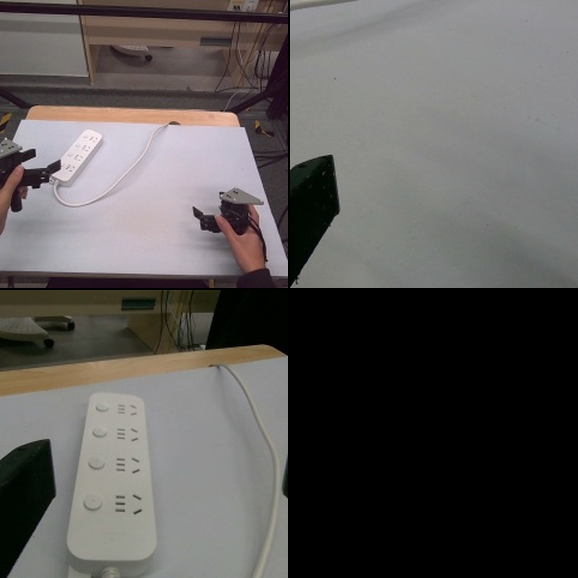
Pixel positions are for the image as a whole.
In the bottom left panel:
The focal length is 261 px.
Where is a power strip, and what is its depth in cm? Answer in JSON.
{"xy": [113, 482], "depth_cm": 23.0}
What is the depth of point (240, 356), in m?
0.599
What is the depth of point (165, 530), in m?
0.239
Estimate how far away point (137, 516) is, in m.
0.210
